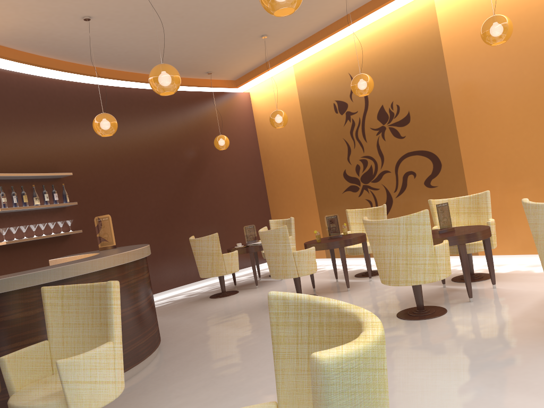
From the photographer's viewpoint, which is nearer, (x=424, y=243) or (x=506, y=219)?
(x=424, y=243)

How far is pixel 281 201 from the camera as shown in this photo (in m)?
9.92

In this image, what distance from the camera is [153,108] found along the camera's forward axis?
875 cm

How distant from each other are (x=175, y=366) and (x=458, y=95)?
5080mm

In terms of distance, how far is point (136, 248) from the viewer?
176 inches

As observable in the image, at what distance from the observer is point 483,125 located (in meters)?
6.29

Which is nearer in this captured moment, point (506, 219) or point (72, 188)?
point (506, 219)

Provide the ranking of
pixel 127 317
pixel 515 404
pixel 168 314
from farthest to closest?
pixel 168 314 > pixel 127 317 > pixel 515 404

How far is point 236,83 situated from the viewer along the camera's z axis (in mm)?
9857

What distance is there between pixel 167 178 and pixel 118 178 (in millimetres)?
1006

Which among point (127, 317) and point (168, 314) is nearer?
point (127, 317)

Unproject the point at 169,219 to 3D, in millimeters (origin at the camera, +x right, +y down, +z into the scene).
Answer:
(-1896, 279, 8689)

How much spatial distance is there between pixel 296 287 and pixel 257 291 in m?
1.34

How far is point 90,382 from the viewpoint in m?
2.55

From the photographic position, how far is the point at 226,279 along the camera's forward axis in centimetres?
934

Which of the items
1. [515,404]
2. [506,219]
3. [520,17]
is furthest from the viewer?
[506,219]

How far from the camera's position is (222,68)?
8902 mm

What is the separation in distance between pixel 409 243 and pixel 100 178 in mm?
5409

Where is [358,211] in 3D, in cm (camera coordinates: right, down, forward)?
(139, 12, 752)

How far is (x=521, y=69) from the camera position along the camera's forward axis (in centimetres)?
582

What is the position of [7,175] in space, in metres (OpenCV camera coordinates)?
(-3.41, -0.37, 6.08)

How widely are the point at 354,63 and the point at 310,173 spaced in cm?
224

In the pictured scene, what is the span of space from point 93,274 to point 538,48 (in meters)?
5.55
